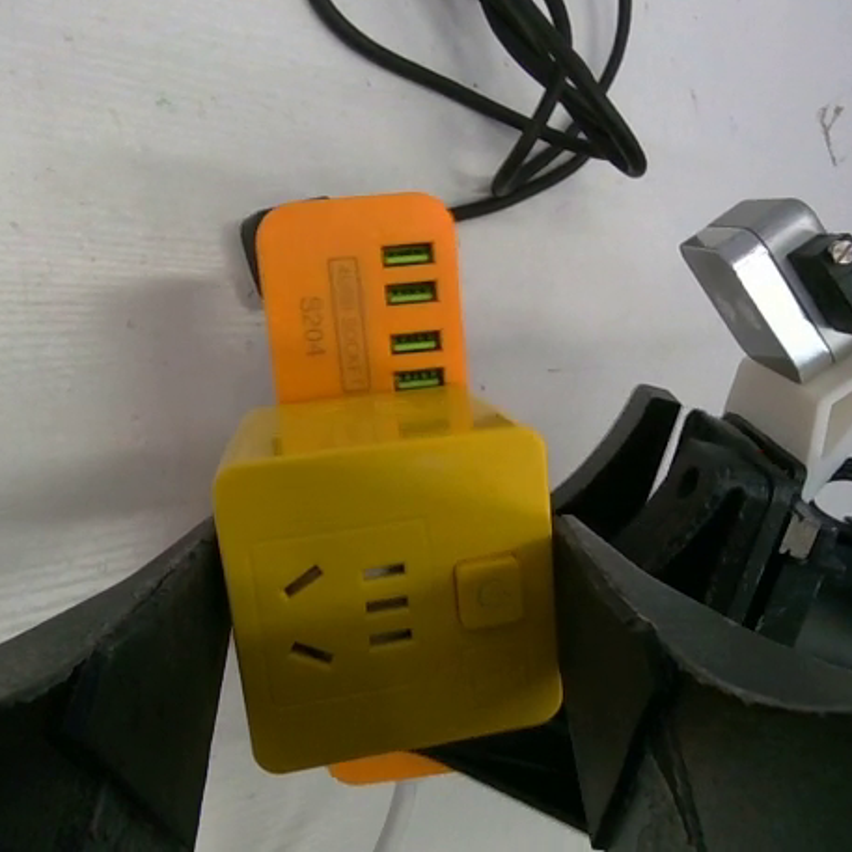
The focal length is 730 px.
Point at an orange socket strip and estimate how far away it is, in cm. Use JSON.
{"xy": [360, 284], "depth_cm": 16.6}
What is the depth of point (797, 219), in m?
0.173
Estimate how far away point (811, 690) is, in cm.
6.5
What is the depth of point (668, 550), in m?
0.164
